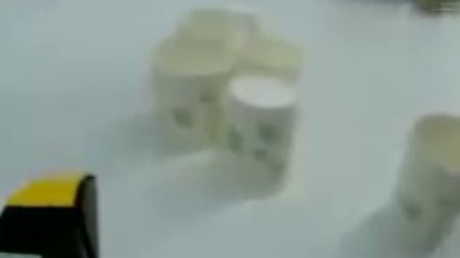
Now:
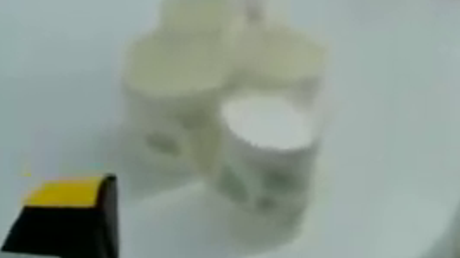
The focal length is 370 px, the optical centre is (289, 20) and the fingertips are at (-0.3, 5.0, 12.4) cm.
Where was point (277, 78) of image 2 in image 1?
[271, 66]
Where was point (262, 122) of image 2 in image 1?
[259, 93]
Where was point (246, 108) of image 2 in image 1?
[249, 83]
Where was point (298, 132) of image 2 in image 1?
[284, 99]
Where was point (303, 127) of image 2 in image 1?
[288, 97]
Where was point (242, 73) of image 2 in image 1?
[245, 62]
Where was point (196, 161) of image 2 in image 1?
[205, 132]
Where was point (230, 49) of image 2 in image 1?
[235, 48]
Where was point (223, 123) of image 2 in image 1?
[230, 95]
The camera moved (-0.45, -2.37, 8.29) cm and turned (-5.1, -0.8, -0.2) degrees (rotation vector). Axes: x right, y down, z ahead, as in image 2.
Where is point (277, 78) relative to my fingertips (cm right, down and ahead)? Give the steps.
Same point in image 1: (271, 66)
Lens distortion: small
Without the rotation = (271, 66) rotated by (5.1, 0.8, 0.2) degrees = (276, 33)
Disparity in y = 33 - 78 = -45 px
Pixels from centre = 33 - 20 = 13 px
Depth = (focal length * move down - pixels from centre * move ahead) / disparity = (370 * (-2.37) - 13 * 8.29) / (-45) = (-876.9 - 107.77) / (-45) = -984.67 / (-45) = 21.9 cm
Right of the camera = (x - centre x) * depth / focal length = (277 - 289) * 21.9 / 370 = -0.7 cm
Down from the camera = (y - centre y) * depth / focal length = (78 - 20) * 21.9 / 370 = 3.4 cm
From the fingertips = (right, down, depth) - fingertips = (-0.7, 3.4, 21.9) - (-0.3, 5.0, 12.4) = (-0.4, -1.6, 9.5) cm
Between the fingers? no
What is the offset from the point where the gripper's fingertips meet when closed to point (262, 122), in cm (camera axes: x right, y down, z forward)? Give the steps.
Same point in image 1: (259, 93)
Lens distortion: small
Without the rotation = (259, 93) rotated by (5.1, 0.8, 0.2) degrees = (264, 59)
Disparity in y = 59 - 122 = -63 px
Pixels from centre = 59 - 20 = 39 px
Depth = (focal length * move down - pixels from centre * move ahead) / disparity = (370 * (-2.37) - 39 * 8.29) / (-63) = (-876.9 - 323.31) / (-63) = -1200.21 / (-63) = 19.1 cm
Right of the camera ~ -1.4 cm
Down from the camera ~ 5.4 cm
From the fingertips = (right, down, depth) - fingertips = (-1.4, 5.4, 19.1) - (-0.3, 5.0, 12.4) = (-1.1, 0.4, 6.7) cm
Between the fingers? no
